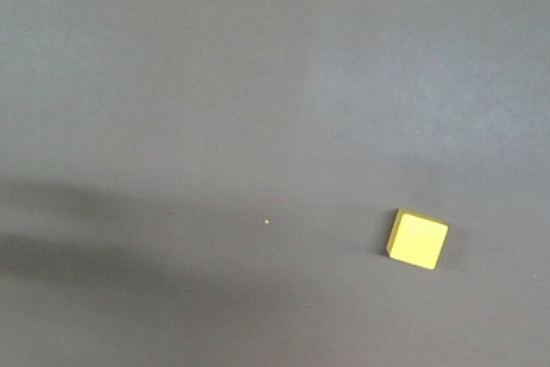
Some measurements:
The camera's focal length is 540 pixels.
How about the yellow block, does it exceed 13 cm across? Nope.
